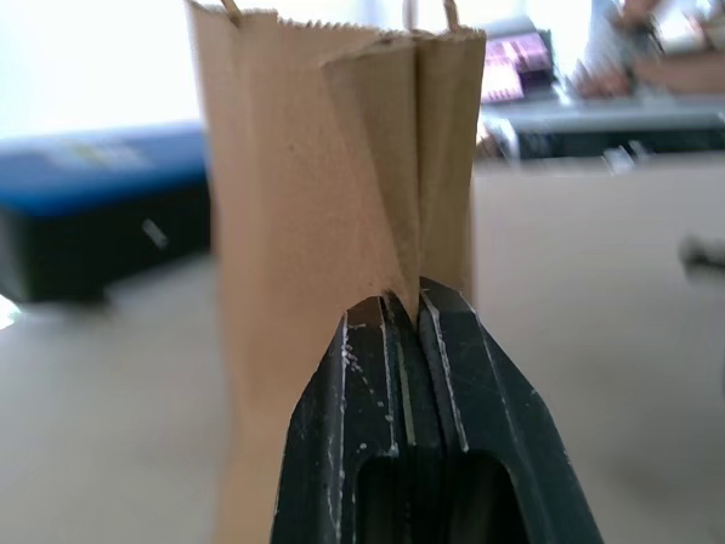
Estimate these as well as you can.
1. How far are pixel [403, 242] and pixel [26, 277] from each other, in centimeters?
41.8
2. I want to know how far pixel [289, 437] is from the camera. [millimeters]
61
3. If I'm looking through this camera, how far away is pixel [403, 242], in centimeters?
7.7
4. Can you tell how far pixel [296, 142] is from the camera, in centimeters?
11.4
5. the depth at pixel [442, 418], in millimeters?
60
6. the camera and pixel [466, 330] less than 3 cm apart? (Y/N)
N.
